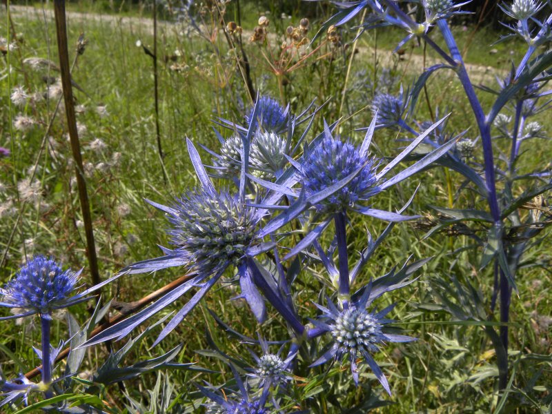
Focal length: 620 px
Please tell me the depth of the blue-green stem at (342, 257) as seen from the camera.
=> Roughly 23.4 centimetres
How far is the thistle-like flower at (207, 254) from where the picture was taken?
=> Roughly 22.6 centimetres
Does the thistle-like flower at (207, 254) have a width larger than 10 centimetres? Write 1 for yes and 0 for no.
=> 0
